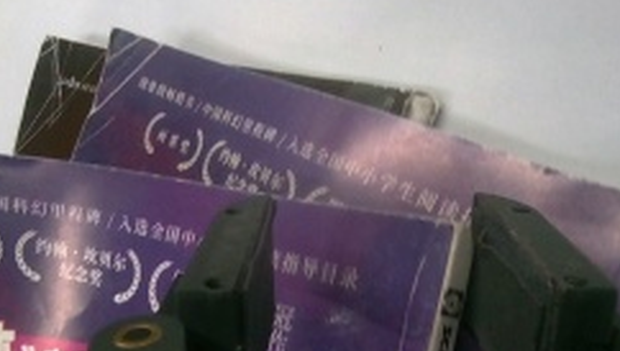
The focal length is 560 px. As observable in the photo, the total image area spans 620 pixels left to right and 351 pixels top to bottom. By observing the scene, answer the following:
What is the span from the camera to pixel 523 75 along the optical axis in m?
0.12

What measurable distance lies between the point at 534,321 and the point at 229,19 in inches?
6.40

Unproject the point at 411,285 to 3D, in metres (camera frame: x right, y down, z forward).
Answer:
(0.018, 0.020, 0.098)

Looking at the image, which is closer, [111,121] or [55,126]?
[111,121]

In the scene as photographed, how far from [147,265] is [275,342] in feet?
0.11

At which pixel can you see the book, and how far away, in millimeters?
[34, 318], 144 millimeters

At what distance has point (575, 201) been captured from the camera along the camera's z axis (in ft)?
0.33

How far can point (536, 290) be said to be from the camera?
68mm

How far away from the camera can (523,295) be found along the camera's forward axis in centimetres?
7.1

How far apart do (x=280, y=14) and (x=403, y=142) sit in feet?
0.26

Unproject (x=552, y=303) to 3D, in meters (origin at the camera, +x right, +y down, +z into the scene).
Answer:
(0.029, 0.015, 0.064)

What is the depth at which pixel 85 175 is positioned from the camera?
0.457ft

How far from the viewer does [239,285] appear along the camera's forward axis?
0.230ft

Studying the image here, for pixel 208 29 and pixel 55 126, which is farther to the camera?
pixel 55 126

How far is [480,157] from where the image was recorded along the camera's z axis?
0.11m

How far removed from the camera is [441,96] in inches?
5.34

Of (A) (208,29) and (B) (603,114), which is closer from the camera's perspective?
(B) (603,114)

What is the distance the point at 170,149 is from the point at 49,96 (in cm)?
11.6
